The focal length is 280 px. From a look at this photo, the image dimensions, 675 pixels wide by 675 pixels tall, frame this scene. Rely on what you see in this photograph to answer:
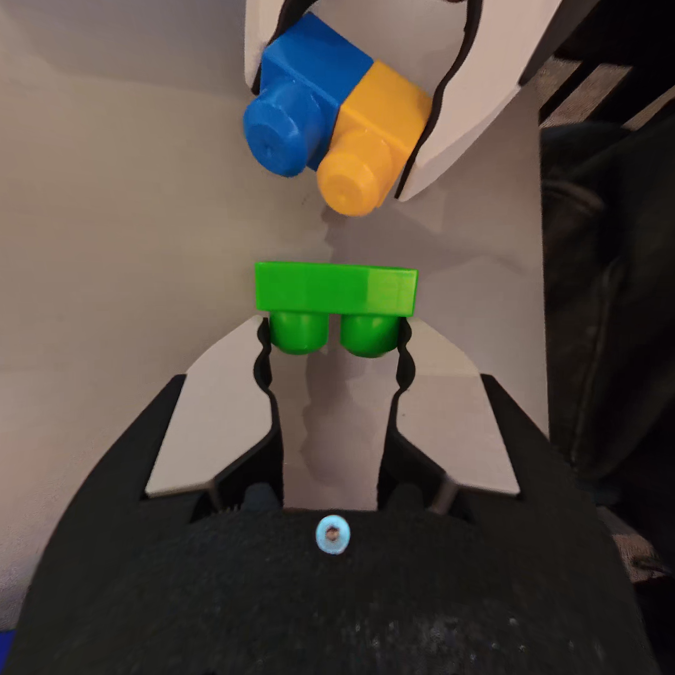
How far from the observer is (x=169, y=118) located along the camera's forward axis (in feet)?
0.67

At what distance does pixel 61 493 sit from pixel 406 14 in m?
0.43

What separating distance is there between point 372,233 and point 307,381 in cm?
12.0

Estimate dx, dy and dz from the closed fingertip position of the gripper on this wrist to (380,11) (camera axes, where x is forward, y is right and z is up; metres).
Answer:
(0.072, 0.033, 0.238)

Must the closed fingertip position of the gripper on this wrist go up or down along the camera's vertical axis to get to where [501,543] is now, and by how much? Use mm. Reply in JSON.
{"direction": "down", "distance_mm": 47}

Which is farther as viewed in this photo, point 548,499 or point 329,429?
point 329,429

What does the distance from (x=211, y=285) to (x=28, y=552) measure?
0.22m

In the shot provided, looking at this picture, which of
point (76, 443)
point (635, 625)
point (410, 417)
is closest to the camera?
point (635, 625)

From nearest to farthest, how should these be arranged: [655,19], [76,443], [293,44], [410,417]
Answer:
[410,417]
[293,44]
[76,443]
[655,19]

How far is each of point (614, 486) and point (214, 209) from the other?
497mm

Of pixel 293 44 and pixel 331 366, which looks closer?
pixel 293 44

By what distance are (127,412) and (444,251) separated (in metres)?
0.26

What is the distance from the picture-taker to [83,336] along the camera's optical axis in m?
0.20

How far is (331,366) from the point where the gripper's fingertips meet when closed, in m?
0.07

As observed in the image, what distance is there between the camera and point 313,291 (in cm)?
11.1

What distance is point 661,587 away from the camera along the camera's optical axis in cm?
24.2

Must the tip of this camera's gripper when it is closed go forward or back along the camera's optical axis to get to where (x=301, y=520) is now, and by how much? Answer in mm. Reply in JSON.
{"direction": "back", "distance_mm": 92}

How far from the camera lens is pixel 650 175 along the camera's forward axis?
0.813ft

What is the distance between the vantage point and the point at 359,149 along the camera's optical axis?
105 millimetres

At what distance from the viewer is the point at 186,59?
20.6cm

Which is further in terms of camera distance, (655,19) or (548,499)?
(655,19)

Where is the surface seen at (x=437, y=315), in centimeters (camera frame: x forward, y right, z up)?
(21.3, 7.6, 1.7)

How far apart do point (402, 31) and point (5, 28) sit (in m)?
0.28

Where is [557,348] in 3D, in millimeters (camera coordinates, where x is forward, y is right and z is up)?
(286, 222, -12)

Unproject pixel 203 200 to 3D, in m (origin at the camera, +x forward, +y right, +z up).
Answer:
(0.205, -0.097, 0.099)

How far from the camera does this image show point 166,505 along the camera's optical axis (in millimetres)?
57

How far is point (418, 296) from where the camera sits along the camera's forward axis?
0.21 metres
